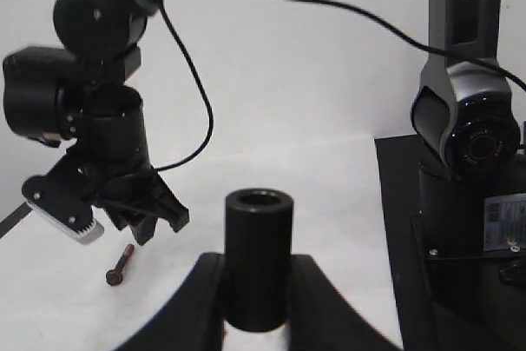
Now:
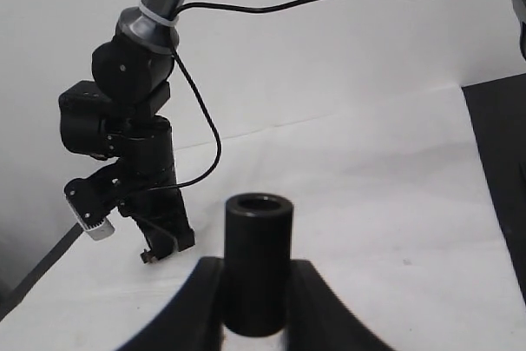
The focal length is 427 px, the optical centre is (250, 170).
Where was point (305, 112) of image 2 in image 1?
[233, 146]
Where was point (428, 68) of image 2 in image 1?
[346, 119]
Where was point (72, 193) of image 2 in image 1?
moved
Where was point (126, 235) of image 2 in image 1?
[34, 257]
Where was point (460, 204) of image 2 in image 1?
[361, 249]
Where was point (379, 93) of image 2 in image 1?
[303, 136]
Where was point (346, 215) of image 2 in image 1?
hidden
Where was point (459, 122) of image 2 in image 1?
[368, 172]
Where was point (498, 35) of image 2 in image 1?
[407, 97]
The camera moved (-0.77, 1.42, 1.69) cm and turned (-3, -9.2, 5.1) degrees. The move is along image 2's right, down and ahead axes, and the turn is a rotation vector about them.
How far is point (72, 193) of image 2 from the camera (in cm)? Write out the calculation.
Same point in image 1: it moved, so can't triangulate
Depth ≈ 44.1 cm
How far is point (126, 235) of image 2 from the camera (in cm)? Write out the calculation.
Same point in image 1: (34, 257)
Lens distortion: small
With the camera's turn undone = (34, 257) rotated by (3, 9.2, -5.1) degrees = (123, 244)
Parallax in y = 244 - 235 = 9 px, too small to triangulate
Depth ≈ 62.7 cm
